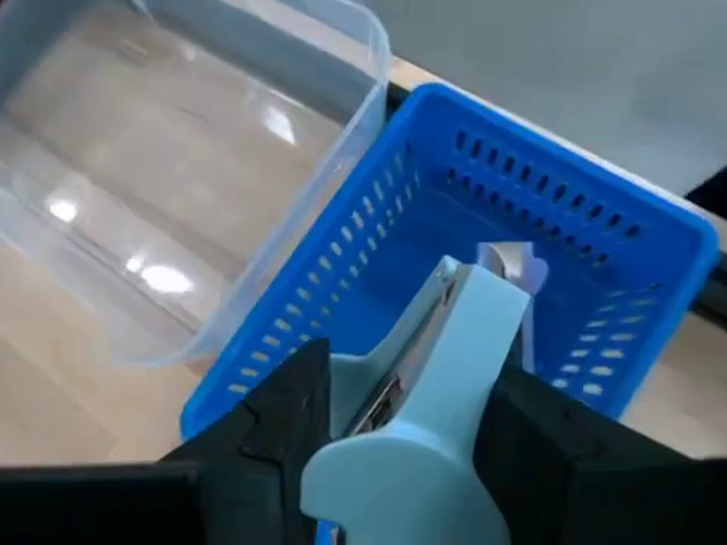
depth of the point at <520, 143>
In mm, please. approximately 173 mm
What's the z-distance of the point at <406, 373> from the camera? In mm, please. approximately 91 mm
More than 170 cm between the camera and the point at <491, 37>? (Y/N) N
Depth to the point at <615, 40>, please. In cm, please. approximately 121.1 cm
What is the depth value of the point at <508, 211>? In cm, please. approximately 21.0 cm
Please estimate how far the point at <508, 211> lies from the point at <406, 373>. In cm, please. approximately 13.8 cm
